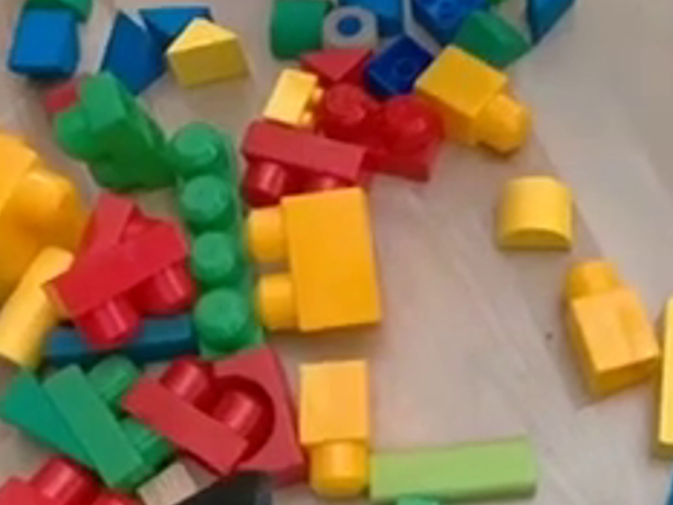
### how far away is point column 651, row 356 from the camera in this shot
Roughly 0.41m

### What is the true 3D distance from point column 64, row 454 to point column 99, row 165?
Roughly 0.15m

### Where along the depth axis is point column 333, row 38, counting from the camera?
Roughly 0.52m

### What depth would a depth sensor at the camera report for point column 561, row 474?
Roughly 0.42m

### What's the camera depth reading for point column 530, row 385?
Roughly 0.44m

